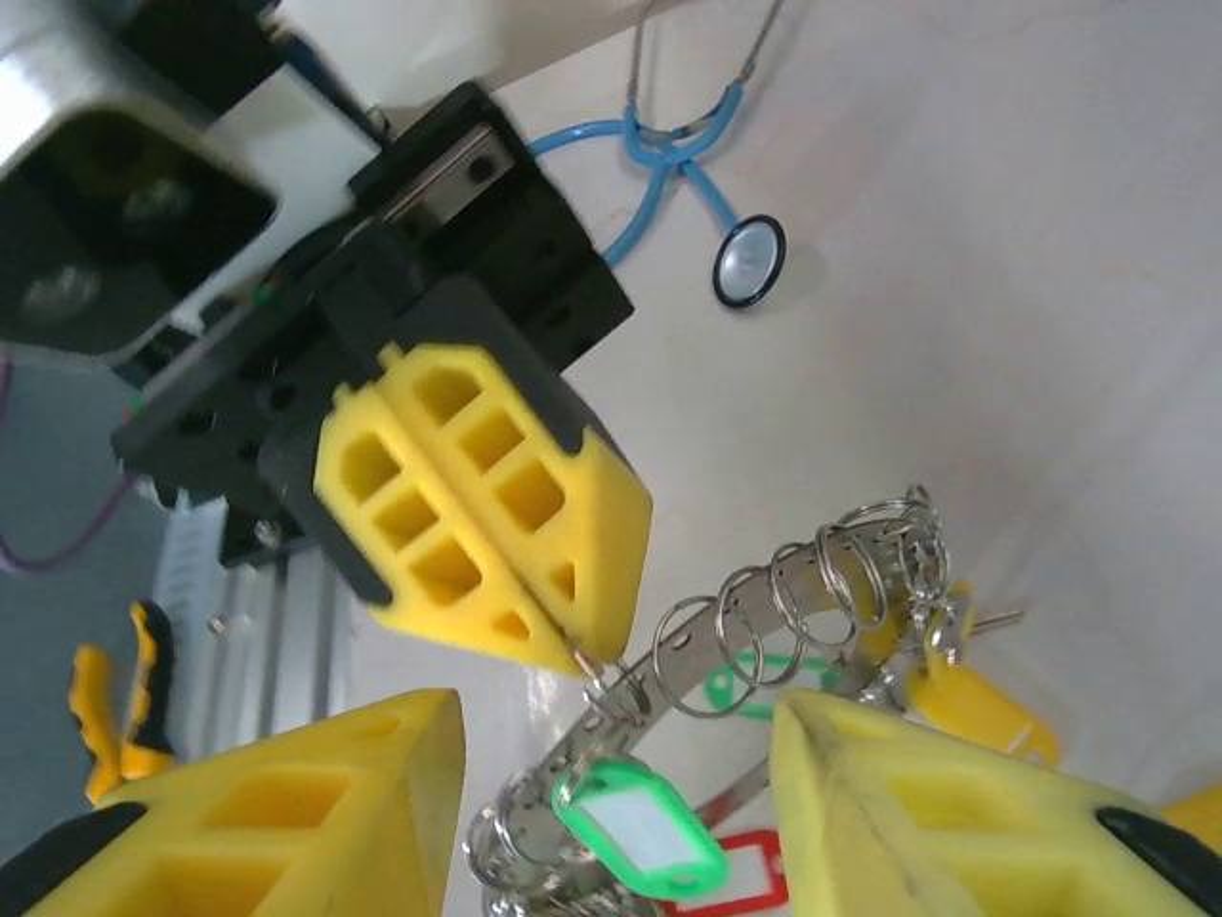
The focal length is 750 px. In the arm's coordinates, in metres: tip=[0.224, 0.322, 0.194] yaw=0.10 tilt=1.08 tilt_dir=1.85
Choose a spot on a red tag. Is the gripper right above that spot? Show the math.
Red tag: at (757, 881)
Where the gripper would land: (793, 865)
Gap right in the picture ≈ -0.012 m
Gap up in the picture ≈ -0.004 m
Picture right, in the arm's axes = (cos(yaw), sin(yaw)) = (cos(0.10), sin(0.10)) = (0.995, 0.100)
Picture up, in the arm's axes = (-sin(yaw), cos(yaw)) = (-0.100, 0.995)
Move = gap right * picture right + gap up * picture up = -0.012 * (0.995, 0.100) + (-0.004) * (-0.100, 0.995) = (-0.012, -0.005) m
Target = tip + move = (0.224, 0.322) + (-0.012, -0.005) = (0.212, 0.317) m
Distance to move = sqrt((-0.012)^2 + (-0.005)^2) = 0.013 m
Lined up (within 0.02 m)? 0.013 < 0.02, so yes
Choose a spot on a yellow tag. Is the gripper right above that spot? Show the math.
Yellow tag: at (976, 707)
Where the gripper would land: (793, 865)
Gap right in the picture ≈ 0.064 m
Gap up in the picture ≈ 0.043 m
Picture right, in the arm's axes = (cos(yaw), sin(yaw)) = (cos(0.10), sin(0.10)) = (0.995, 0.100)
Picture up, in the arm's axes = (-sin(yaw), cos(yaw)) = (-0.100, 0.995)
Move = gap right * picture right + gap up * picture up = 0.064 * (0.995, 0.100) + 0.043 * (-0.100, 0.995) = (0.059, 0.049) m
Target = tip + move = (0.224, 0.322) + (0.059, 0.049) = (0.283, 0.371) m
Distance to move = sqrt(0.059^2 + 0.049^2) = 0.077 m
Lined up (within 0.02 m)? 0.077 >= 0.02, so no
